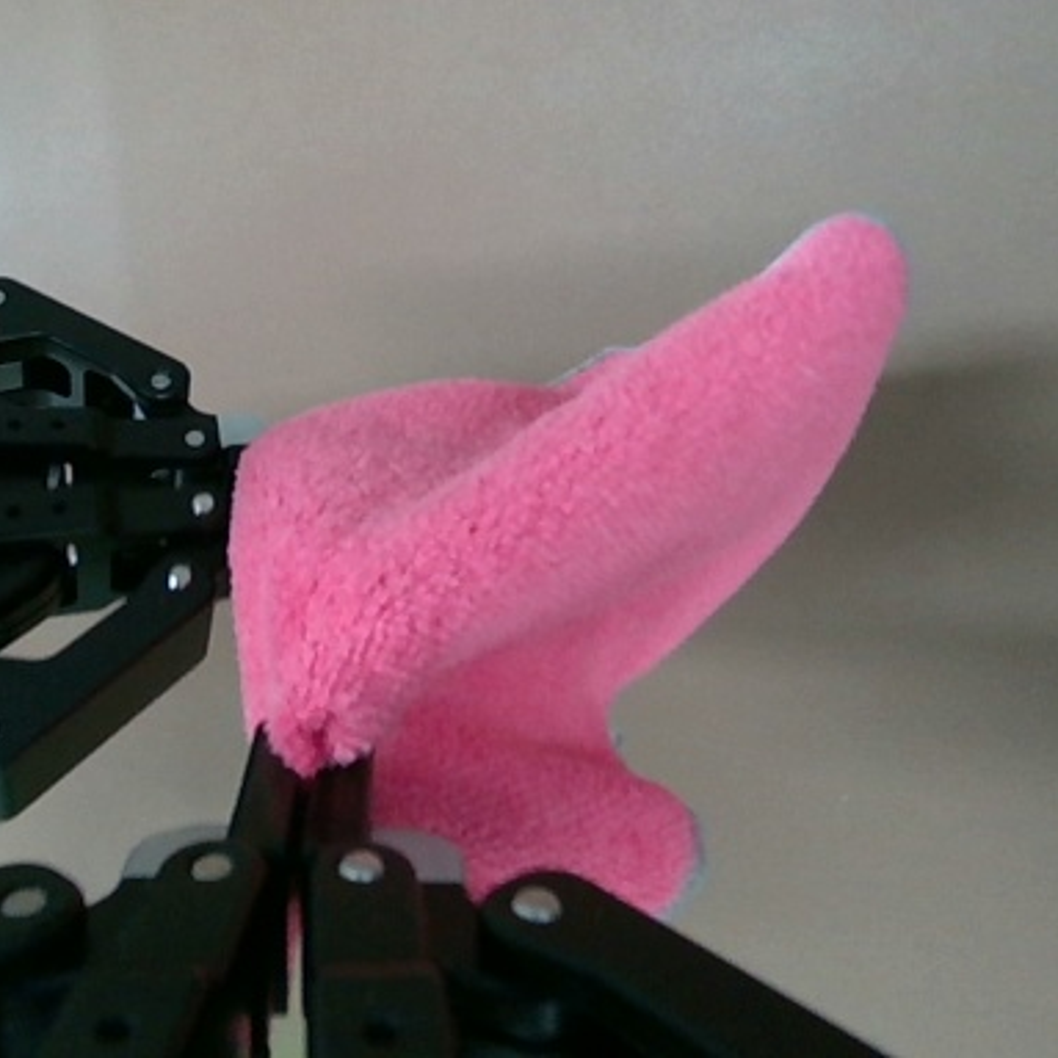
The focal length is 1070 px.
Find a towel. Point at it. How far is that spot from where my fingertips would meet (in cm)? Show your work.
Where the fingertips would meet: at (320, 788), depth ≈ 16.4 cm
Towel: at (468, 559), depth ≈ 15.5 cm
Forward = object depth - fingertip depth = 15.5 - 16.4 = -0.9 cm
Right of the fingertips ≈ 2.2 cm
Down from the fingertips ≈ -3.7 cm
Distance = √(forward² + right² + down²) = √((-0.9)² + 2.2² + (-3.7)²) = 4.4 cm
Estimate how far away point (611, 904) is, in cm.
11.0
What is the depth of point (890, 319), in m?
0.17
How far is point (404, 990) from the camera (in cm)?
9.1
